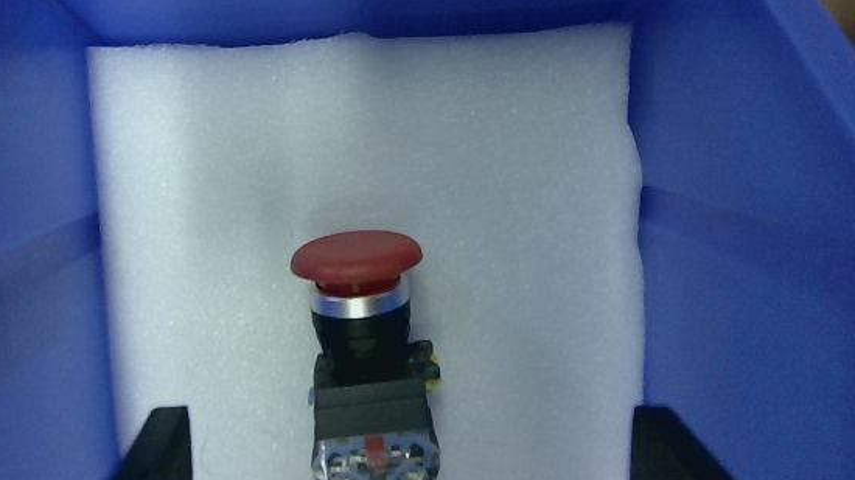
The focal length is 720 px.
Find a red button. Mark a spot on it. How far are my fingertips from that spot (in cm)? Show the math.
Where the fingertips would meet: pixel (417, 420), depth ≈ 16.0 cm
Red button: pixel (359, 261), depth ≈ 19.7 cm
Forward = object depth − fingertip depth = 19.7 − 16.0 = 3.7 cm
Right of the fingertips ≈ -1.3 cm
Down from the fingertips ≈ -3.0 cm
Distance = √(forward² + right² + down²) = √(3.7² + (-1.3)² + (-3.0)²) = 4.9 cm
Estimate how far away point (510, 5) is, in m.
0.211
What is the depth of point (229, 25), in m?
0.218
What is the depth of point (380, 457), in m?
0.198
